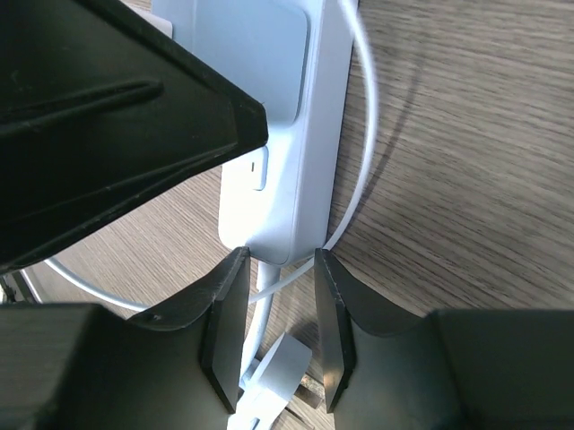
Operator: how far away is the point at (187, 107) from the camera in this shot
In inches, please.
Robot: I'd say 3.4 inches.
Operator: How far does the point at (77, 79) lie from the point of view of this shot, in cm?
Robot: 6.9 centimeters from the camera.
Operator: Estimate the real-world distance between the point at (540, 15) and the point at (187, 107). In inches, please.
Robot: Best guess: 4.1 inches.
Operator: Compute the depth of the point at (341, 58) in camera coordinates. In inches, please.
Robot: Roughly 5.2 inches from the viewpoint.
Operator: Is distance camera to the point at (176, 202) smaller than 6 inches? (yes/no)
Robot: No.
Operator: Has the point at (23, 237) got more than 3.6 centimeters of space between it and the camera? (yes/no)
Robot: Yes.
